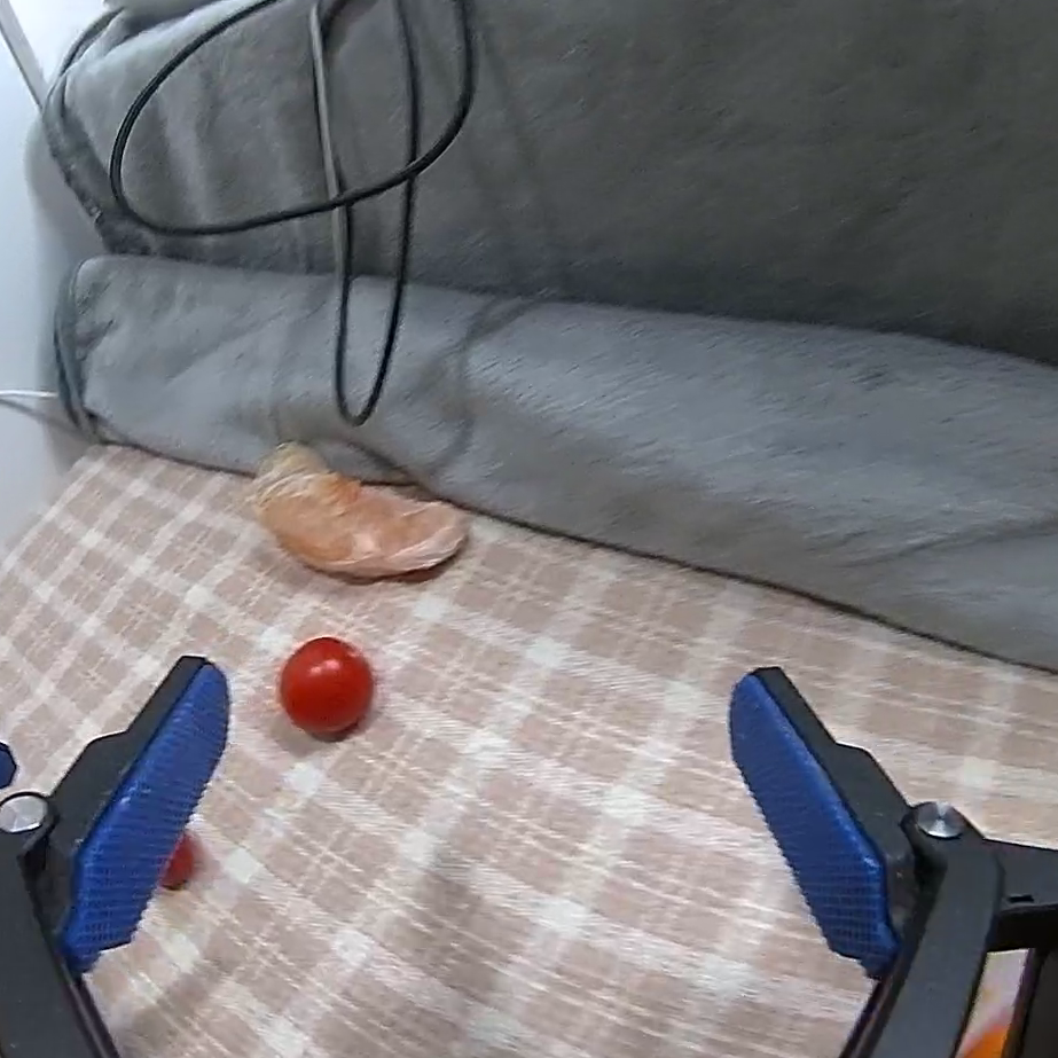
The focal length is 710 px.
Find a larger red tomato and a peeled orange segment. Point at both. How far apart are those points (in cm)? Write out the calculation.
Larger red tomato: at (326, 684), depth ~ 21.6 cm
Peeled orange segment: at (351, 529), depth ~ 26.1 cm
Difference across the image ~ 4.7 cm
Depth difference = 26.1 - 21.6 = 4.5 cm
Straight-line distance = sqrt(difference across the image**2 + depth difference**2) = sqrt(4.7**2 + 4.5**2) = 6.5 cm
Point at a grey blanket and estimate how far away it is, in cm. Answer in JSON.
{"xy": [758, 104], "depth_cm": 16.2}
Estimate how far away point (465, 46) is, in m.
0.179
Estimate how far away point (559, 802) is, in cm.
19.4
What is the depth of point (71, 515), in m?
0.353
